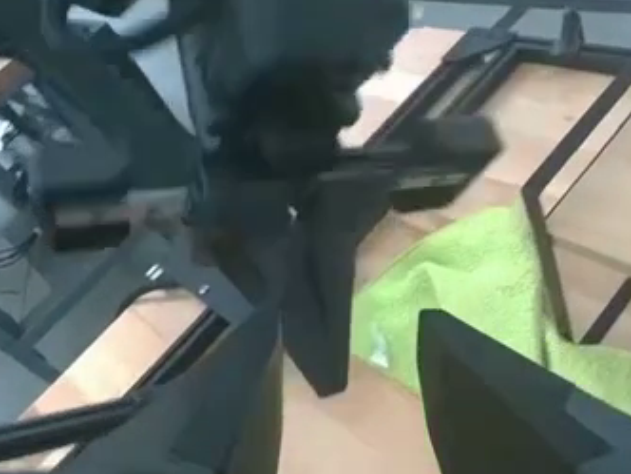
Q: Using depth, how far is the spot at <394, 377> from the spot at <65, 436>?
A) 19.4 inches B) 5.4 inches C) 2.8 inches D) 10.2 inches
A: D) 10.2 inches
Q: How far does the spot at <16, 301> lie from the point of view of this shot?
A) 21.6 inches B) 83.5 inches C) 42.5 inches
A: B) 83.5 inches
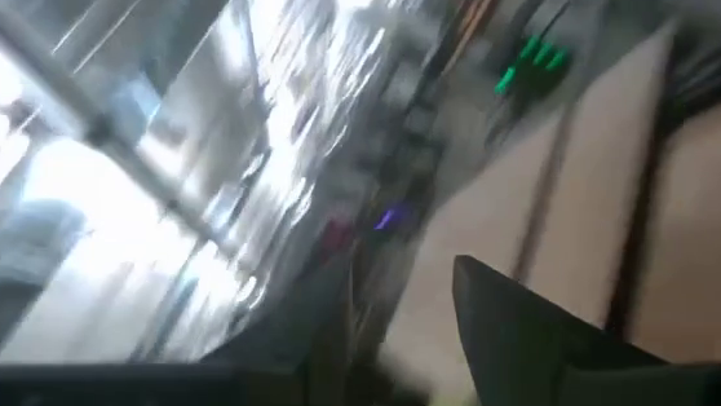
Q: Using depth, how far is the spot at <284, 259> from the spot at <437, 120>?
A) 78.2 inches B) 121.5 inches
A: A) 78.2 inches
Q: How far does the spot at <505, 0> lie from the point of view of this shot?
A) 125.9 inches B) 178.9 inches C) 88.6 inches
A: A) 125.9 inches
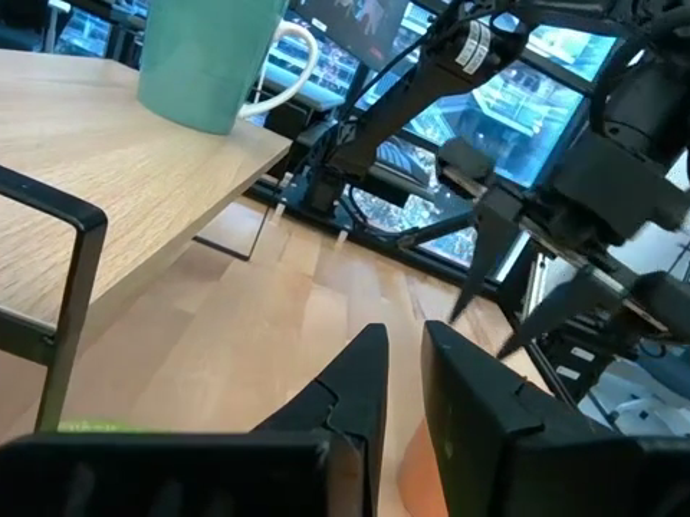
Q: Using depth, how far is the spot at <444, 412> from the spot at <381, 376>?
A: 0.6 inches.
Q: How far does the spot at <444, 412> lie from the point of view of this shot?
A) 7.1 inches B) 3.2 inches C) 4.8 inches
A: B) 3.2 inches
